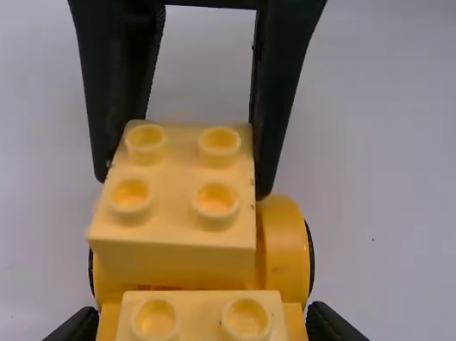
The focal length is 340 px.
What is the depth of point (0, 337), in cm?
10.2
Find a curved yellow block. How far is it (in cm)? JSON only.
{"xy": [283, 242], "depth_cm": 8.8}
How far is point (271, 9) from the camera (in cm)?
7.1
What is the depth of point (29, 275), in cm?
11.5
